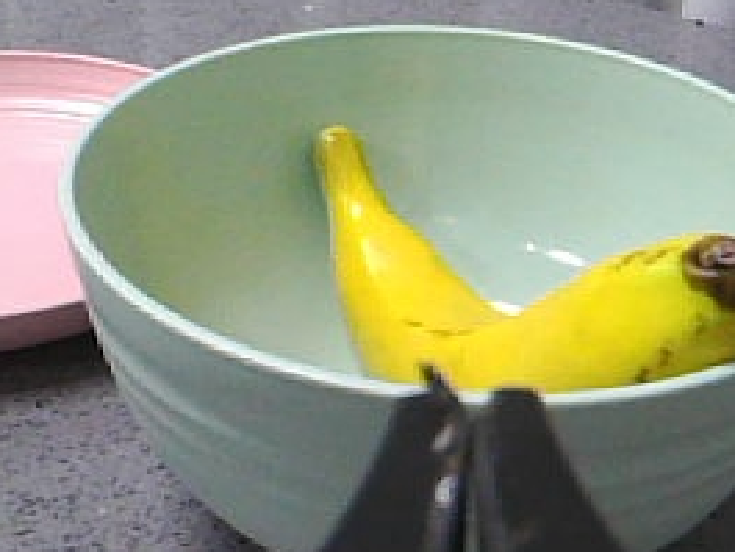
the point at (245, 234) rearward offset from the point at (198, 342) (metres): 0.138
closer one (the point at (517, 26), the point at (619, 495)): point at (619, 495)
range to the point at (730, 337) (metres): 0.269
